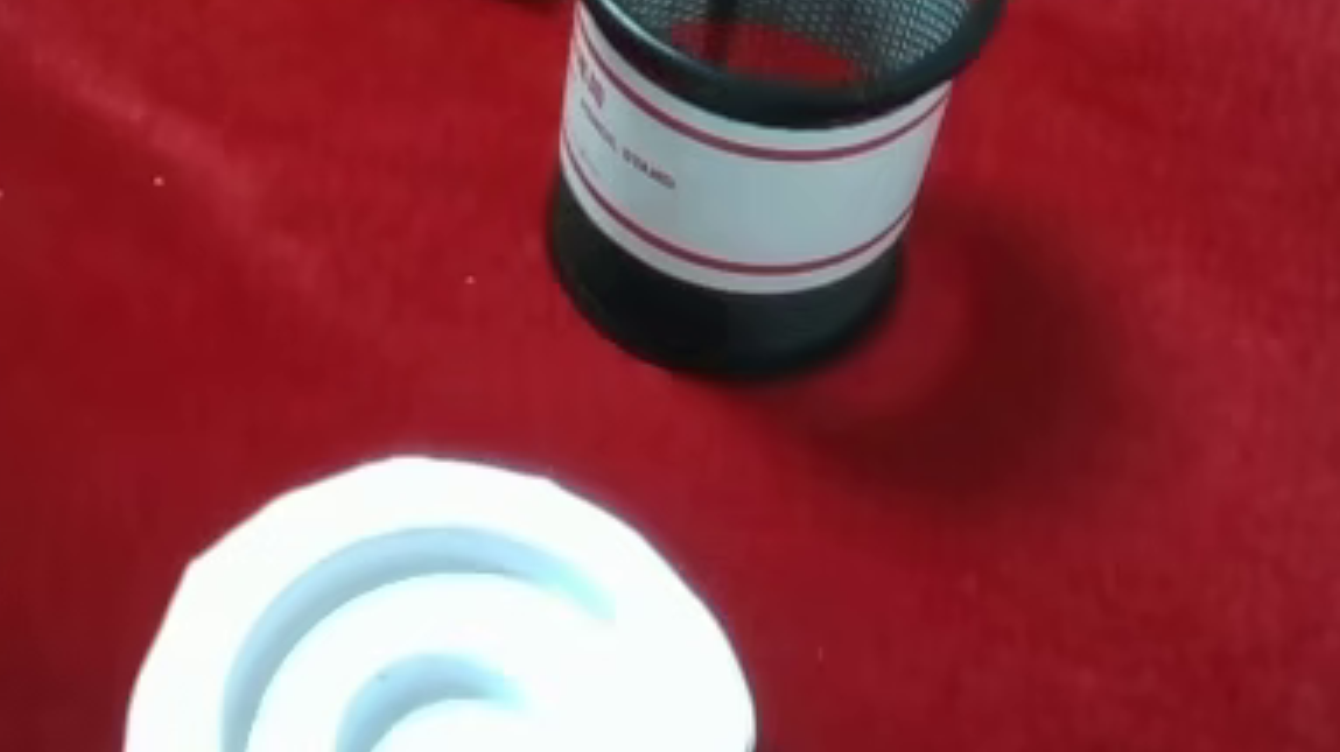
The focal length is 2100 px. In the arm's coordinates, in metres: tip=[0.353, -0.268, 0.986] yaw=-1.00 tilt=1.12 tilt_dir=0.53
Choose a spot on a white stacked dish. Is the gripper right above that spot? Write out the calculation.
White stacked dish: at (442, 701)
Where the gripper would land: below the picture
Offset right in the picture ≈ -0.025 m
Offset up in the picture ≈ 0.109 m
Picture right, in the arm's axes = (cos(yaw), sin(yaw)) = (cos(-1.00), sin(-1.00)) = (0.540, -0.841)
Picture up, in the arm's axes = (-sin(yaw), cos(yaw)) = (0.841, 0.540)
Move = offset right × picture right + offset up × picture up = -0.025 × (0.540, -0.841) + 0.109 × (0.841, 0.540) = (0.078, 0.080) m
Target = tip + move = (0.353, -0.268) + (0.078, 0.080) = (0.431, -0.188) m
Length of the move = √(0.078² + 0.080²) = 0.112 m
Lined up (within 0.02 m)? 0.112 ≥ 0.02, so no
